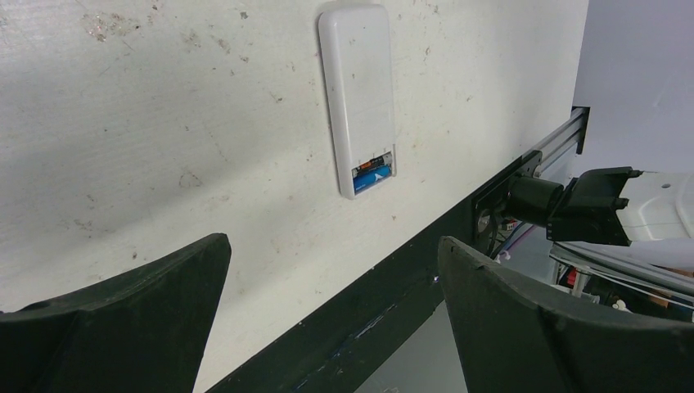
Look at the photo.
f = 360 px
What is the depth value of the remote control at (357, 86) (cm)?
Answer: 23.7 centimeters
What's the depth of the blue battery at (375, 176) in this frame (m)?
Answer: 0.282 meters
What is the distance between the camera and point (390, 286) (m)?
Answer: 0.365 meters
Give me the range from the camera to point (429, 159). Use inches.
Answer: 13.8 inches
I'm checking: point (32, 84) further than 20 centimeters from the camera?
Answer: no
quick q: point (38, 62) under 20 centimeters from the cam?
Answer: yes
